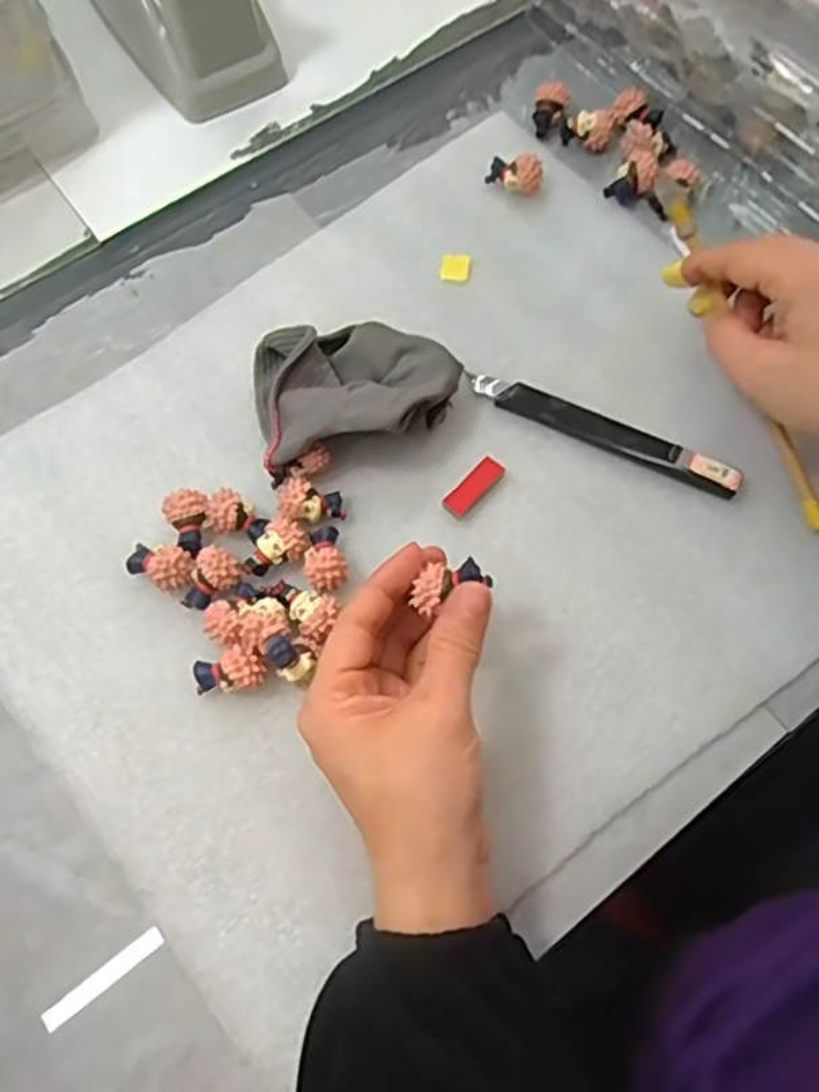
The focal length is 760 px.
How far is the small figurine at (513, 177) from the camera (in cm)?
42.8
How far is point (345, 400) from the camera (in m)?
0.348
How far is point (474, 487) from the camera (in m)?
0.365
